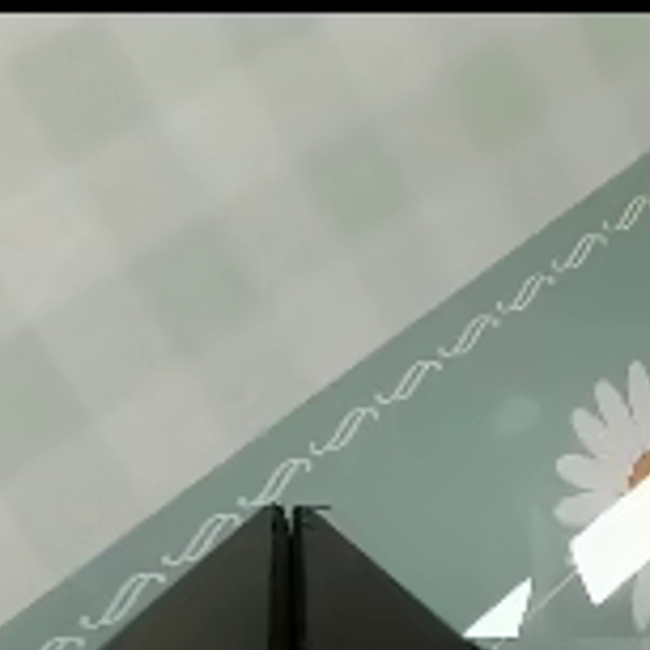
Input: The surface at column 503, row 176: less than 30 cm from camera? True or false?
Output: False
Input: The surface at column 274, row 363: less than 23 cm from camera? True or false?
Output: False
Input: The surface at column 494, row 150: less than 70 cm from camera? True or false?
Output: True
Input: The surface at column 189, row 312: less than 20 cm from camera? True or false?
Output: False
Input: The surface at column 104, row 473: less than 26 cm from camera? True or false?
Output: False
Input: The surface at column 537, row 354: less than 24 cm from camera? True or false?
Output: False
